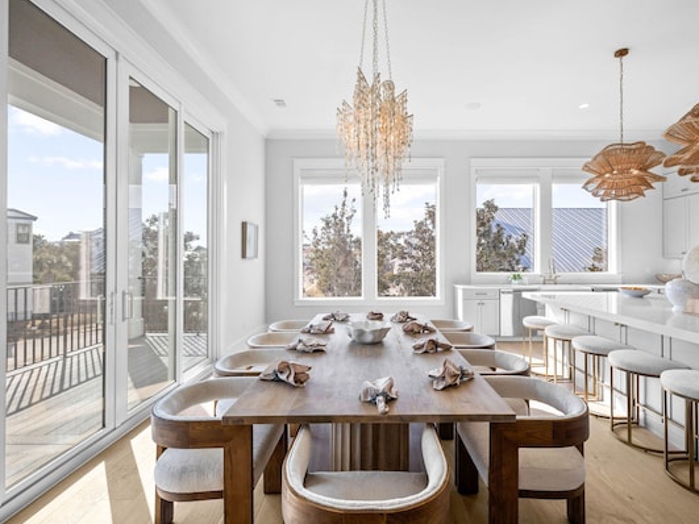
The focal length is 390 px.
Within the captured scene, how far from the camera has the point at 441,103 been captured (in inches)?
186

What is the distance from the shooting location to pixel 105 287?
2573 millimetres

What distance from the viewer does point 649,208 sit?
18.7 ft

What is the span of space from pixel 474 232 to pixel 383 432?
459 centimetres

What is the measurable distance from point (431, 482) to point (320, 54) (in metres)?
3.60

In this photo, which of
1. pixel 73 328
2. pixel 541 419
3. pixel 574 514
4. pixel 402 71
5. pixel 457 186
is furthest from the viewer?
pixel 457 186

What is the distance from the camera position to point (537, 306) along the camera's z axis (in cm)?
524

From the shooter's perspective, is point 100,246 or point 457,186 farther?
point 457,186

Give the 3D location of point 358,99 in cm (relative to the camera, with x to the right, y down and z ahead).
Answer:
(7, -114, 275)

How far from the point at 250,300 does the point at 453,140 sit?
3.74 meters

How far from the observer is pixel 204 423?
1.43 m

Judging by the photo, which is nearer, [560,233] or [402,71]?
[402,71]

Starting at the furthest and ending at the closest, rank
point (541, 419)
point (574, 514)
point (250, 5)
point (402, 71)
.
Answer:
point (402, 71), point (250, 5), point (574, 514), point (541, 419)

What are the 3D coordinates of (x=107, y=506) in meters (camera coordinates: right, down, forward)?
(-1.18, 1.19, 2.00)

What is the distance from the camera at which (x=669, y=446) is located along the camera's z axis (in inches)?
95.1

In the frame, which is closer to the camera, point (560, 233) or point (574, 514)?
point (574, 514)

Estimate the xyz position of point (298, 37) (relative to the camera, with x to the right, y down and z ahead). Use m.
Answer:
(-0.43, -1.90, 3.33)

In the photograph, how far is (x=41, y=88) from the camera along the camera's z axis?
216 cm

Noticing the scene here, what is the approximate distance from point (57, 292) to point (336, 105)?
3.58m

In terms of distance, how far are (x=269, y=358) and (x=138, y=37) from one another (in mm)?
2349

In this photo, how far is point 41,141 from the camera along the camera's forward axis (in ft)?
7.03

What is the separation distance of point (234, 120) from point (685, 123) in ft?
13.7

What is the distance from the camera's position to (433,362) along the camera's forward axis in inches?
76.9
